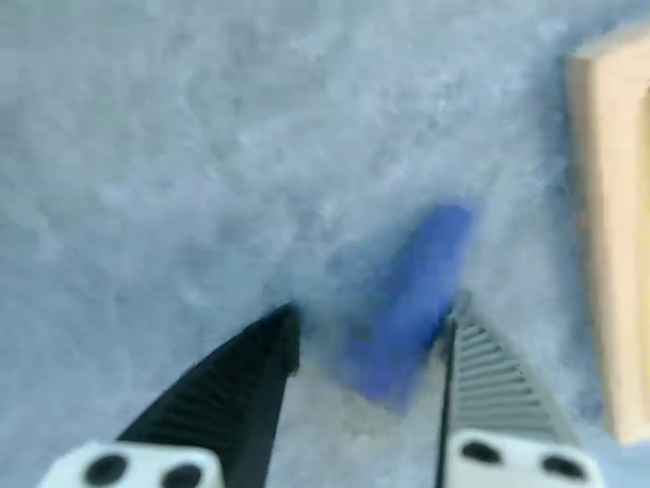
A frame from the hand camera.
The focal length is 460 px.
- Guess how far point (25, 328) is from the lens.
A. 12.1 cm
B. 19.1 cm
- A. 12.1 cm
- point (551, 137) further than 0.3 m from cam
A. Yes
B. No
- B. No
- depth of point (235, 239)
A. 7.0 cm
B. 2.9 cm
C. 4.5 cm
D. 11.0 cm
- D. 11.0 cm
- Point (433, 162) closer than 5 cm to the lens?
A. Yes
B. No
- B. No
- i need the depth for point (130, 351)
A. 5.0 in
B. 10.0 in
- A. 5.0 in
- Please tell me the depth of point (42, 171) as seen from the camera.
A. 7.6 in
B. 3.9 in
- B. 3.9 in
